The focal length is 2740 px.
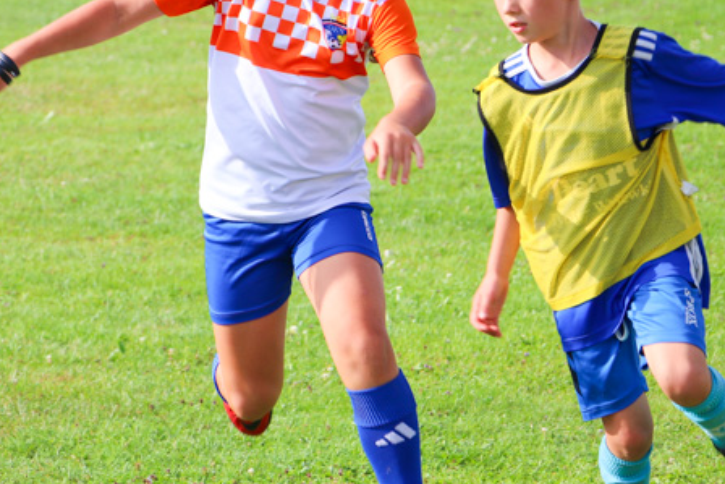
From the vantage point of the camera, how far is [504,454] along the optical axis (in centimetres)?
985

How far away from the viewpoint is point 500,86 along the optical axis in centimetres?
828

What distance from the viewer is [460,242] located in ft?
47.3

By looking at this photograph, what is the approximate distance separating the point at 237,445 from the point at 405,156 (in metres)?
3.02

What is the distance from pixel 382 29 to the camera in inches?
335

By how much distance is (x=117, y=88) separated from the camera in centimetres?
2083

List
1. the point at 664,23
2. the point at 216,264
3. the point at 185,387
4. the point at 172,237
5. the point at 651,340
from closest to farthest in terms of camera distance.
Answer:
the point at 651,340
the point at 216,264
the point at 185,387
the point at 172,237
the point at 664,23

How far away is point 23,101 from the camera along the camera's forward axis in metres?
20.3

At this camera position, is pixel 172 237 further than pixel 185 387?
Yes

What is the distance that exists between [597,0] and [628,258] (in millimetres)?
17492

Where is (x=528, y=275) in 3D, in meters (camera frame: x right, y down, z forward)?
(0.82, 0.17, 13.55)

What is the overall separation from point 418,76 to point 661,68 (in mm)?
740

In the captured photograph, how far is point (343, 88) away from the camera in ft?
29.1

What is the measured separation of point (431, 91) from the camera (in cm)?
809

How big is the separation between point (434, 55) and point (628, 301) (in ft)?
45.9

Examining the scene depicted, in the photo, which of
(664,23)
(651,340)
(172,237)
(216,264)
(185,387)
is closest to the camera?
(651,340)

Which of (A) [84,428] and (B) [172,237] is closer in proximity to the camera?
(A) [84,428]

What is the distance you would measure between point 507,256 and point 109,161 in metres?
9.07

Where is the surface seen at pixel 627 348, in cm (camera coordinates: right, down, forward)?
(76, 31, 796)

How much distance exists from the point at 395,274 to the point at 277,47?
4754 mm

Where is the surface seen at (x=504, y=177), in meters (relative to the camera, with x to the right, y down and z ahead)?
(0.43, -0.20, 8.42)

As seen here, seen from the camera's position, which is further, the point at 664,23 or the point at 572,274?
the point at 664,23

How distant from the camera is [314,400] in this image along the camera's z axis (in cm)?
1086
